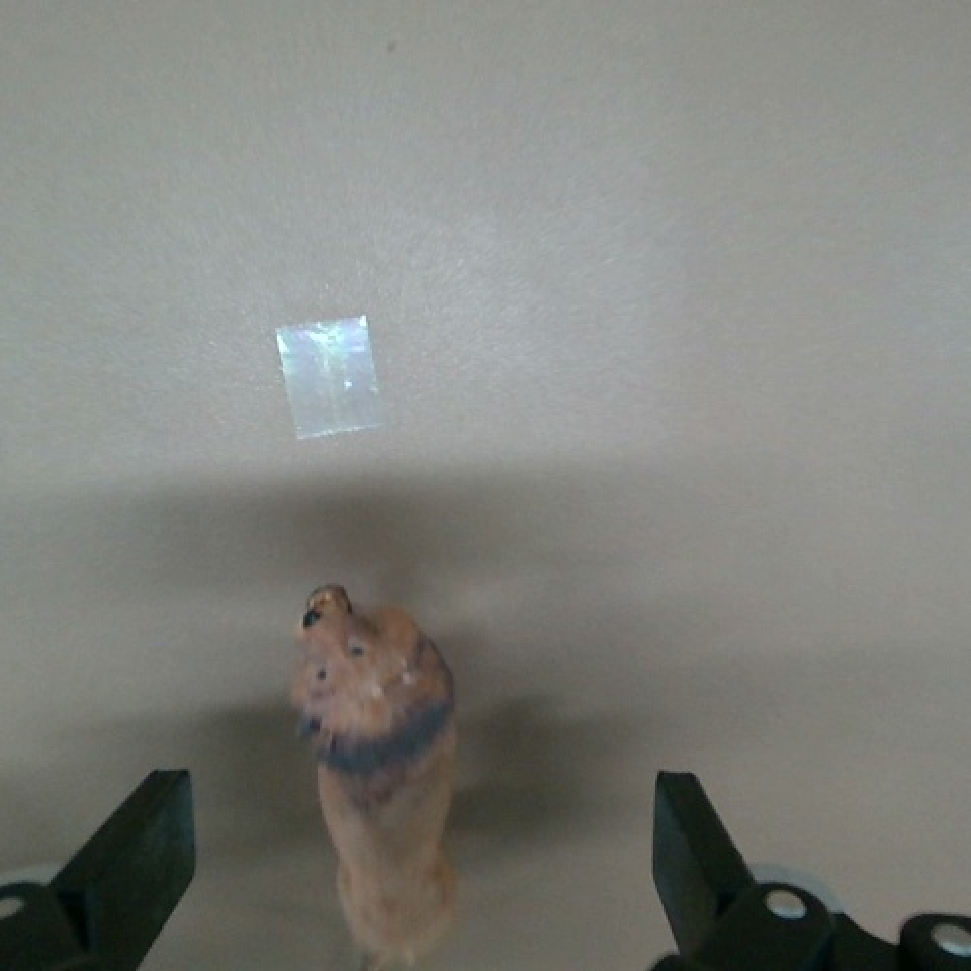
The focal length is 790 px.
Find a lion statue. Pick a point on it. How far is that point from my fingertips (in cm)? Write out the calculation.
Where the fingertips would meet: pixel (426, 790), depth ≈ 16.4 cm
Lion statue: pixel (381, 779), depth ≈ 15.4 cm
Forward = object depth - fingertip depth = 15.4 - 16.4 = -1.0 cm
Right of the fingertips ≈ -0.8 cm
Down from the fingertips ≈ -0.6 cm
Distance = √(forward² + right² + down²) = √((-1.0)² + (-0.8)² + (-0.6)²) = 1.4 cm
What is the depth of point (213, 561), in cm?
21.3
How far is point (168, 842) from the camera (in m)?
0.14
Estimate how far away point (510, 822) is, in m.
0.23
